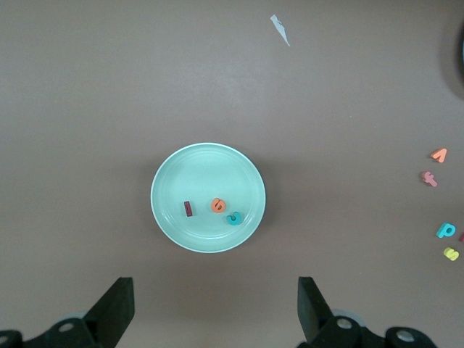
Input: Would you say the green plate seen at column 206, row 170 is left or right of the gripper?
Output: That's left.
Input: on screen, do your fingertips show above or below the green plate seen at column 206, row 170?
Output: The fingertips appear below the green plate seen at column 206, row 170 in the photo.
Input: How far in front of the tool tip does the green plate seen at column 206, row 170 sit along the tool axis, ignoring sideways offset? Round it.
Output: That'd be 0.34 m.
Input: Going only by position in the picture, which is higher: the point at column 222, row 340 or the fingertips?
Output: The fingertips are higher in the picture.
